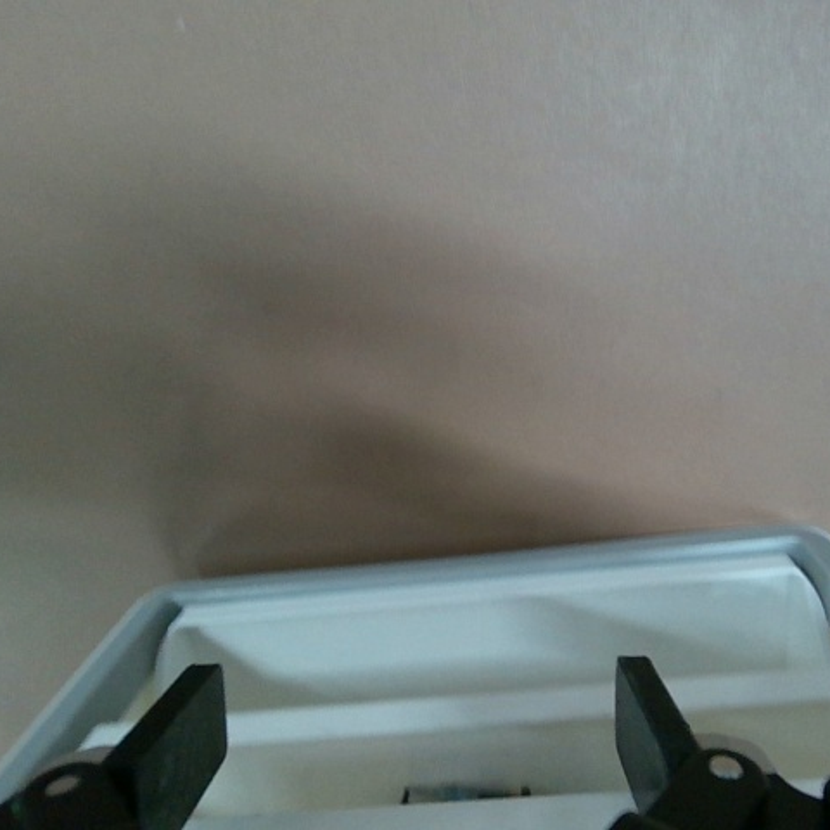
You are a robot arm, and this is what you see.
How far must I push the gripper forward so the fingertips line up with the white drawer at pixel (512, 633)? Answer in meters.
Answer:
Roughly 0.097 m.
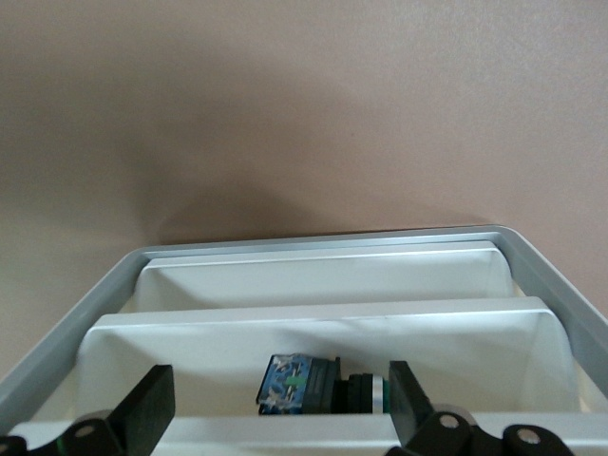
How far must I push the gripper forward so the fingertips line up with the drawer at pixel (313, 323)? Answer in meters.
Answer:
Roughly 0.034 m.
